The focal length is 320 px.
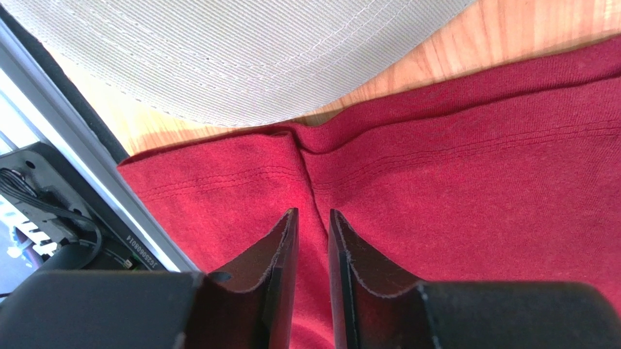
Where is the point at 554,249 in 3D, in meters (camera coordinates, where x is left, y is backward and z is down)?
(-0.127, -0.166, 0.038)

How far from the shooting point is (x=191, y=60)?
10.5 cm

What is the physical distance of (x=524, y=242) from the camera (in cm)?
16.7

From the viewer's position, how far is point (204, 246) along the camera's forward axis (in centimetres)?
19.5

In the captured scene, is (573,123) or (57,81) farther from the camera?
(57,81)

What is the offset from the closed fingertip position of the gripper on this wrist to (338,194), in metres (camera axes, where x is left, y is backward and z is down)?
(-0.013, -0.012, -0.010)

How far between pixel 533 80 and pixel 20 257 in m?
0.41

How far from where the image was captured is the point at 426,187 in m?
0.15

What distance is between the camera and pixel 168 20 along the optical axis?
0.10 meters

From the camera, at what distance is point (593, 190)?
14.1 centimetres

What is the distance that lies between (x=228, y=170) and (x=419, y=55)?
0.11m

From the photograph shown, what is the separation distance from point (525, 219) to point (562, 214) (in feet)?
0.05

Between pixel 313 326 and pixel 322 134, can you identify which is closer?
pixel 322 134

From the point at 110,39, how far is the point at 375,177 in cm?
11.7

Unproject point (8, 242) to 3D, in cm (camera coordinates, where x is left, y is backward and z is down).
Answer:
(27.0, -27.6, 5.7)

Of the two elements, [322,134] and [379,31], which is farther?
[322,134]

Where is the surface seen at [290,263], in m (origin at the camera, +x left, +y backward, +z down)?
(0.008, -0.098, 0.027)

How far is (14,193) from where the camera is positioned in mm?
220

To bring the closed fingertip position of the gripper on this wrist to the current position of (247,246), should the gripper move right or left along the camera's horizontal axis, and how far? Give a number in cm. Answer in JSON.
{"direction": "left", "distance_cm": 4.1}

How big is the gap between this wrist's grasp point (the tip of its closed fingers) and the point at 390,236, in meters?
0.05

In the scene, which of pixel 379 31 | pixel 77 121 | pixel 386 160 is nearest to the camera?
pixel 379 31

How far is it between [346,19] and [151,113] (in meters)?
0.12

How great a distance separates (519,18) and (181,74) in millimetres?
120

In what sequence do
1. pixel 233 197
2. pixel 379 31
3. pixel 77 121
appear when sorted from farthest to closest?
1. pixel 77 121
2. pixel 233 197
3. pixel 379 31

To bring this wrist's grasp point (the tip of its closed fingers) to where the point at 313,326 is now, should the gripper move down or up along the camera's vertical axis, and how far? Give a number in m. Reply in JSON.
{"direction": "down", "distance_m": 0.081}

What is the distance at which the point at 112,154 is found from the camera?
0.714ft

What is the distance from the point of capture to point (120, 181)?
0.22 m
